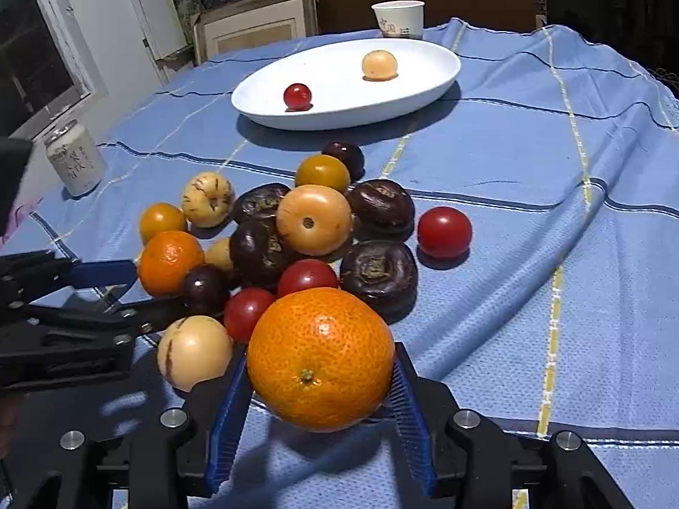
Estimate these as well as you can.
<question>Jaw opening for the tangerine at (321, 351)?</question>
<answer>4.6 cm.</answer>
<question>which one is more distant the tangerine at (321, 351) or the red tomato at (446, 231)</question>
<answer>The red tomato.</answer>
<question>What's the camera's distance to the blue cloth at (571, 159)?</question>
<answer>23.0 cm.</answer>
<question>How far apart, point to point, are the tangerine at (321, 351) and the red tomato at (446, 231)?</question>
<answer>11.6 cm.</answer>
